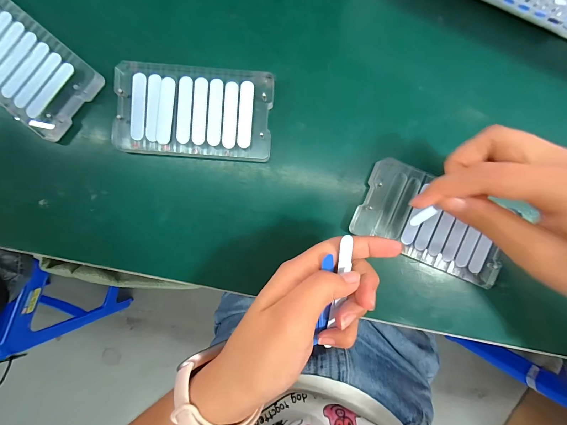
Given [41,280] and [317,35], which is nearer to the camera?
[317,35]

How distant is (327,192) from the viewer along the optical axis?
0.724 feet

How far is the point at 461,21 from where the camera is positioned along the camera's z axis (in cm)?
21.4

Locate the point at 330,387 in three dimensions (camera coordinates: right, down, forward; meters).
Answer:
(0.050, 0.185, 0.278)

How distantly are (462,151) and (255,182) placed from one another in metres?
0.14

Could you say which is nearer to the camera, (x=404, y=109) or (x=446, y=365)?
(x=404, y=109)

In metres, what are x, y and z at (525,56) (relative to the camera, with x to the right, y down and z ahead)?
(0.204, -0.132, 0.222)

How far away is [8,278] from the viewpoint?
46.6 cm

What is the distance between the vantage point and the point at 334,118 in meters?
0.22

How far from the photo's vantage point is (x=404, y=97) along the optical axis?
21.6cm

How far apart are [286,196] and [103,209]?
0.15 m

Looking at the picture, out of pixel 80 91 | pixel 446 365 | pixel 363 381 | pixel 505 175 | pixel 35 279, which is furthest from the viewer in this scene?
pixel 446 365

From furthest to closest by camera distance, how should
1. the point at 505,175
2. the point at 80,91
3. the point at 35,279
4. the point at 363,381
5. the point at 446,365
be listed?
the point at 446,365
the point at 35,279
the point at 363,381
the point at 80,91
the point at 505,175

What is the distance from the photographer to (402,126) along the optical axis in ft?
0.72

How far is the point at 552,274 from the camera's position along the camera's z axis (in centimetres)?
13.6

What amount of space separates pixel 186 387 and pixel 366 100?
246 millimetres

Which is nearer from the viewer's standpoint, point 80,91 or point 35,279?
point 80,91

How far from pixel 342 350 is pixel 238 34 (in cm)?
33.6

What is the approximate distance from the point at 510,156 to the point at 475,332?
160mm

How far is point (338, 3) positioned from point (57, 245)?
0.30 metres

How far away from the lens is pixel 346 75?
0.22 meters

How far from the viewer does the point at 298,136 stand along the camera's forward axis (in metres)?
0.22

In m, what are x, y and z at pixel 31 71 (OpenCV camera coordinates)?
(-0.194, -0.109, 0.202)
